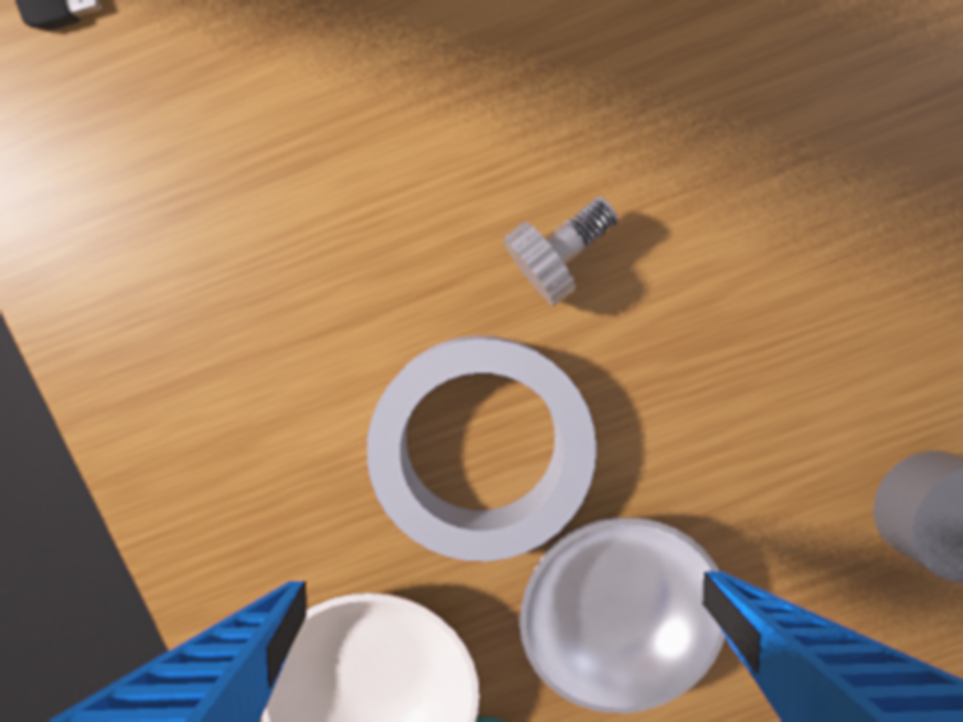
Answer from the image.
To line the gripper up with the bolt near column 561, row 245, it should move 3.2 centimeters right and 9.8 centimeters up.
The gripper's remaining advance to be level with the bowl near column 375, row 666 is 13.3 centimeters.
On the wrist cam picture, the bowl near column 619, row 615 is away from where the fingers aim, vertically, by 9.0 centimeters down.
